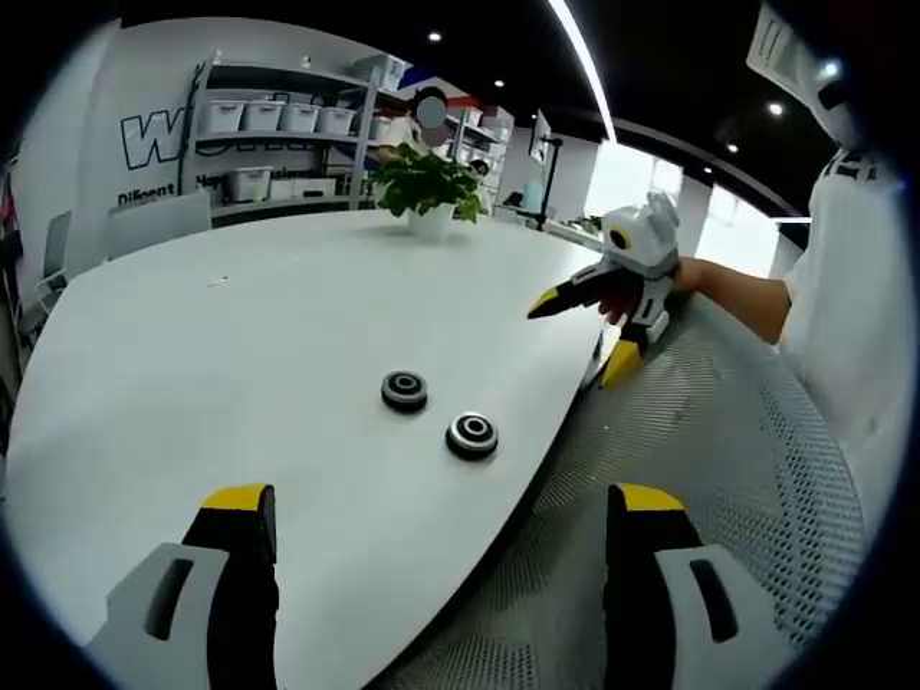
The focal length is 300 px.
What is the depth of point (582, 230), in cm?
369.6
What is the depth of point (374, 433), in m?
0.242
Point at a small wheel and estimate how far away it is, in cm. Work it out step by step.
Location: (470, 437)
Opposite edges: (446, 436), (498, 436)
Size in pixels = 498 - 446 = 52 px
Real size ≈ 4.4 cm
Depth = focal length × real size / size in pixels = 300 × 4.4 / 52 = 25.4 cm
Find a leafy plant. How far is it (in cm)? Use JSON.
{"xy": [423, 183], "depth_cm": 80.5}
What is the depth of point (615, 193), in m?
4.426
